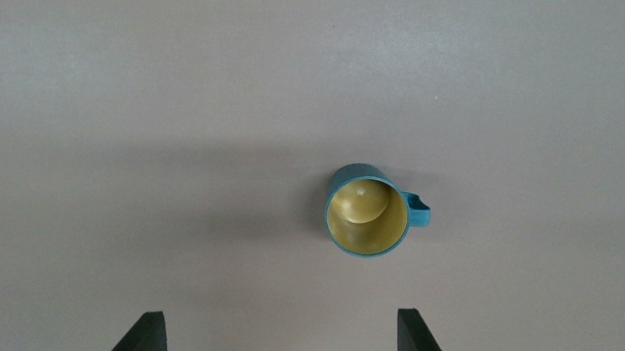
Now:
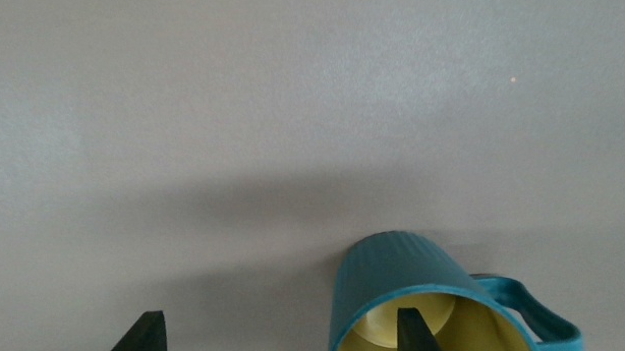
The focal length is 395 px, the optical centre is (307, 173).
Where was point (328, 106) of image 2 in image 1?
[341, 94]
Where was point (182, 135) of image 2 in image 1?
[263, 96]
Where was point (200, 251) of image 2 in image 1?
[261, 159]
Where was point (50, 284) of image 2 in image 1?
[174, 164]
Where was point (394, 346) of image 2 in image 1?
[353, 222]
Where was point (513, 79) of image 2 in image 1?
[435, 98]
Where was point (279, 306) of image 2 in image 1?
[298, 194]
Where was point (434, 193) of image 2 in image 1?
[386, 148]
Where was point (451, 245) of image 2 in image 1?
[390, 175]
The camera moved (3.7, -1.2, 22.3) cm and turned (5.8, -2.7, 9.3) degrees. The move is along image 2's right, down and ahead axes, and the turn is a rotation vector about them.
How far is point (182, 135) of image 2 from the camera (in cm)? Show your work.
In image 1: (263, 96)
Lens distortion: small
Without the rotation = (263, 96) rotated by (-5.8, 2.7, -9.3) degrees = (274, 143)
Shift in x = 274 - 182 = 92 px
Pixels from centre = 274 - 307 = -33 px
Depth = (focal length × move right - pixels from centre × move ahead) / shift = (395 × 3.7 - (-33) × 22.3) / 92 = (1461.5 - (-735.9)) / 92 = 2197.4 / 92 = 23.9 cm
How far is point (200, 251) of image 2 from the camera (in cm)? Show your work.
In image 1: (261, 159)
Lens distortion: small
Without the rotation = (261, 159) rotated by (-5.8, 2.7, -9.3) degrees = (281, 205)
Shift in x = 281 - 200 = 81 px
Pixels from centre = 281 - 307 = -26 px
Depth = (focal length × move right - pixels from centre × move ahead) / shift = (395 × 3.7 - (-26) × 22.3) / 81 = (1461.5 - (-579.8)) / 81 = 2041.3 / 81 = 25.2 cm
